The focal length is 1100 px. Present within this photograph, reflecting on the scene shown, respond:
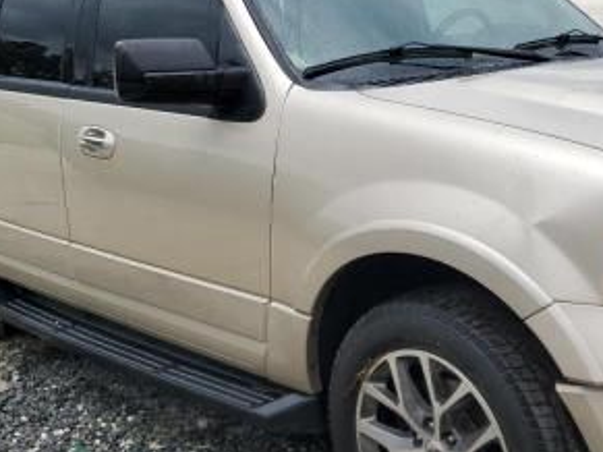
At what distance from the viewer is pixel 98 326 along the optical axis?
14.6 feet

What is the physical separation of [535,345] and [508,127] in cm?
56

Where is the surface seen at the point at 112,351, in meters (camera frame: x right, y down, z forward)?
(-0.69, 0.46, 4.14)

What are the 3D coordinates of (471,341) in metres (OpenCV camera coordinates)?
(0.43, 0.29, 2.78)

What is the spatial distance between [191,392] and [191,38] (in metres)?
1.16

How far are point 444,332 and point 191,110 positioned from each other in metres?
1.25

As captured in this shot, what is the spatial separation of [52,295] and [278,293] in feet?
5.17

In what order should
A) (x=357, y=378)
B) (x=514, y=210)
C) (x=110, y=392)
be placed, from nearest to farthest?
(x=514, y=210), (x=357, y=378), (x=110, y=392)

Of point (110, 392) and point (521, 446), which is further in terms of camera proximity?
point (110, 392)

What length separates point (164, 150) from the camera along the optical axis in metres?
3.72

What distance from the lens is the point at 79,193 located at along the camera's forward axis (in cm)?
419

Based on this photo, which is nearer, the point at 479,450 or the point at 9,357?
the point at 479,450

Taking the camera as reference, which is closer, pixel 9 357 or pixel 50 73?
pixel 50 73

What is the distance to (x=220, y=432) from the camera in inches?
170

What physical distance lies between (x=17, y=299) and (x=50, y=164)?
954 millimetres

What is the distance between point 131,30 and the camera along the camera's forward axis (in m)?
4.05

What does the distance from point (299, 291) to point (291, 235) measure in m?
0.17

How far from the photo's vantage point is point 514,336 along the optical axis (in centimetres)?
277

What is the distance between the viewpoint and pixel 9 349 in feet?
17.9

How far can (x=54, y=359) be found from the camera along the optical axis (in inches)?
208

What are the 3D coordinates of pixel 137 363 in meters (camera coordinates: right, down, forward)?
(-0.57, 0.49, 3.96)

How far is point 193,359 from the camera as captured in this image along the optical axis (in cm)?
392

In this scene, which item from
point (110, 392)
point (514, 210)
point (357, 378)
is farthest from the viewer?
point (110, 392)
